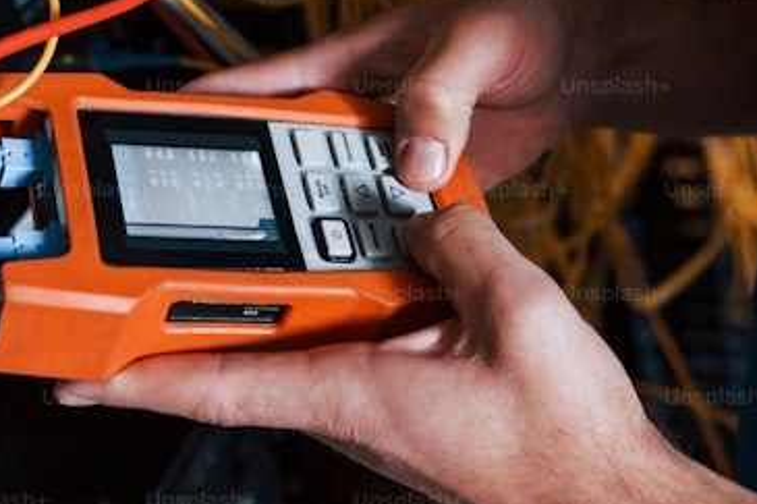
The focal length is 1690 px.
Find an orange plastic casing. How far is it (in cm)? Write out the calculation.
Pixel: (139, 299)
Edge pixels: (3, 266), (434, 283)
Span in pixels = sqrt((434 - 3)^2 + (283 - 266)^2) = 431 px
Actual span ≈ 14.3 cm
Depth = focal length * actual span / span in pixels = 1690 * 14.3 / 431 = 56.1 cm
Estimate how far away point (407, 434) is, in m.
0.570
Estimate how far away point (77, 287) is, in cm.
53.3
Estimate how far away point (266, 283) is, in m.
0.568
